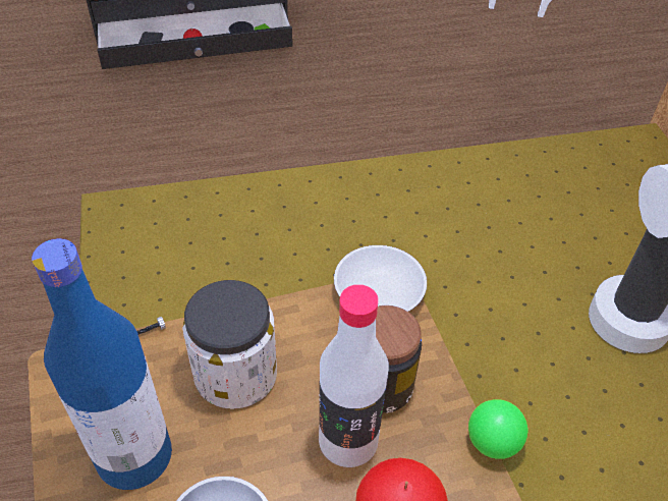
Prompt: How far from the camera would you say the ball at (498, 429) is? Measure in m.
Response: I'd say 0.705 metres.

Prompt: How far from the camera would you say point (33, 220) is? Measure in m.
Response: I'd say 1.964 metres.

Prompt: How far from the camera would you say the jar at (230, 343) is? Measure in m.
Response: I'd say 0.689 metres.

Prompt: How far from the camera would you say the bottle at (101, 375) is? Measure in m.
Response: I'd say 0.570 metres.

